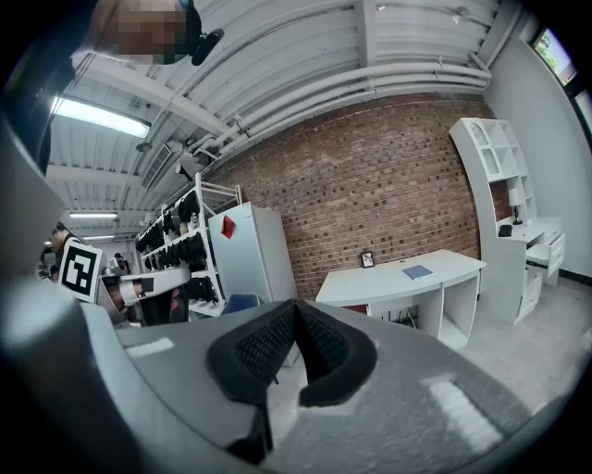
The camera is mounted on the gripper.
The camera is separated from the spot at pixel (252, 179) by 167.6 centimetres.
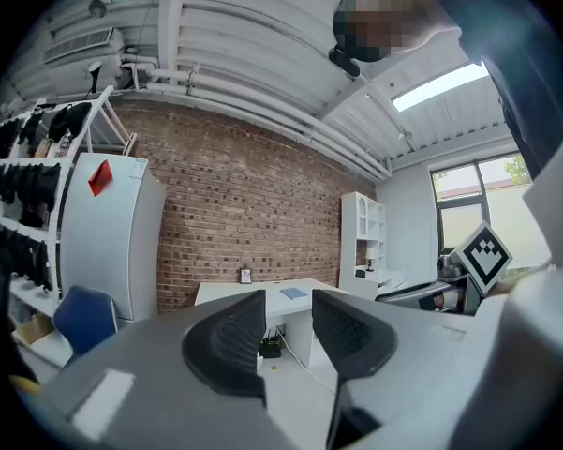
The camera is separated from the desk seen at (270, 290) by 116.2 centimetres.
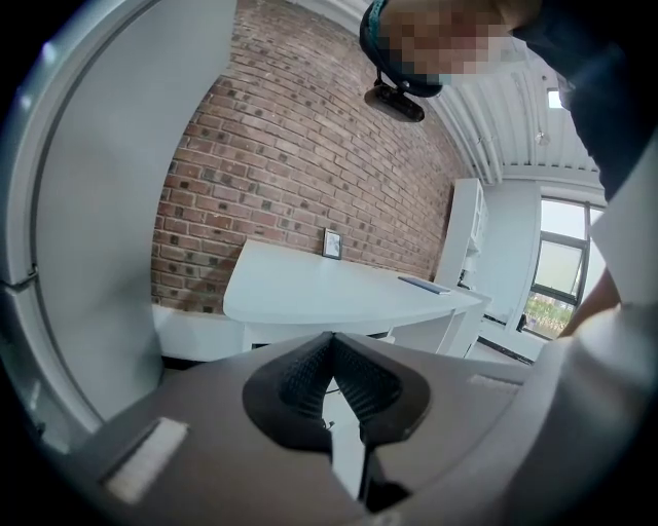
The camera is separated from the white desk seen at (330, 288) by 28.3 centimetres.
